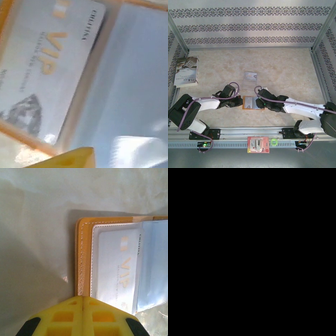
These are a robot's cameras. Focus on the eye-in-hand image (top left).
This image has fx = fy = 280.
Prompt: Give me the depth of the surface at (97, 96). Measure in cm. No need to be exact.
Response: About 16 centimetres.

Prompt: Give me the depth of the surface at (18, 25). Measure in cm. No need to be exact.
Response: About 18 centimetres.

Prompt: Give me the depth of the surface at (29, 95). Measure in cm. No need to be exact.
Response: About 17 centimetres.

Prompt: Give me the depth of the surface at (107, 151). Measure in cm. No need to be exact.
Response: About 15 centimetres.

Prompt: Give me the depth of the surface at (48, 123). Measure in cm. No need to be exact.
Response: About 17 centimetres.

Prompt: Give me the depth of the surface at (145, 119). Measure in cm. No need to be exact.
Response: About 15 centimetres.

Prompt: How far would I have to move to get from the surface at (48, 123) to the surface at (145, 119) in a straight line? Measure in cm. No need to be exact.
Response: About 6 centimetres.

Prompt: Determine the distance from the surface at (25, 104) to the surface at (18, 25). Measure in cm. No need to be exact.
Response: About 5 centimetres.

